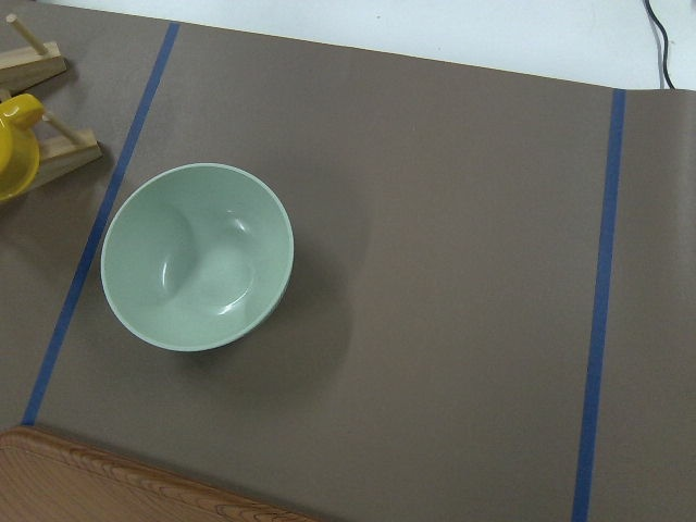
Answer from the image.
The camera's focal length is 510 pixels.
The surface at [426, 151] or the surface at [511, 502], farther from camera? The surface at [426, 151] is deeper.
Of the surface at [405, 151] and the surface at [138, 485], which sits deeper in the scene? Farther: the surface at [405, 151]
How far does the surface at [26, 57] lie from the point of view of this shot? It's 45.2cm away.
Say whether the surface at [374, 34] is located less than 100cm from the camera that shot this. yep
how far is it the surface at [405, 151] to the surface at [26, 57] Looks like 35.0cm.
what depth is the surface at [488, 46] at Roughly 54.6cm from the viewpoint.
